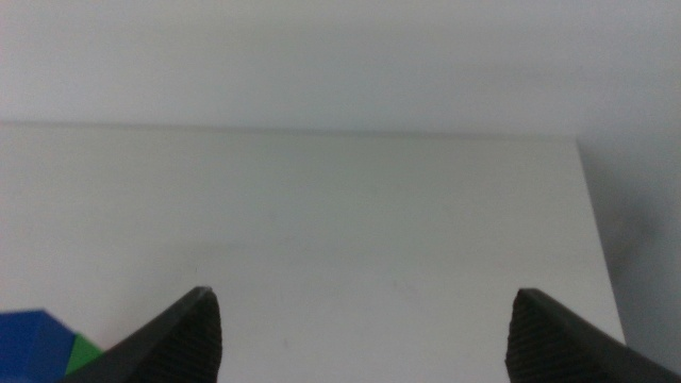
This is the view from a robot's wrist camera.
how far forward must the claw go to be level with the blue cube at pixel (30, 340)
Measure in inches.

8.3 in.

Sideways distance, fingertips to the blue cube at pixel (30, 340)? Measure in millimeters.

Left: 248 mm.

